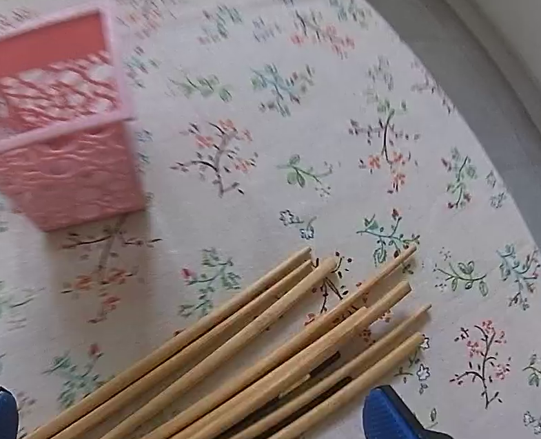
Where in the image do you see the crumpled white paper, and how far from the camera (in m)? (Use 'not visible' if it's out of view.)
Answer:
not visible
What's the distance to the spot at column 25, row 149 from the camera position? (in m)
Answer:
~0.152 m.
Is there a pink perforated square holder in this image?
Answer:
Yep.
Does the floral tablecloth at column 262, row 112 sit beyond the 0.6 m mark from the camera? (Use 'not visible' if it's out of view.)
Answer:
Nope.
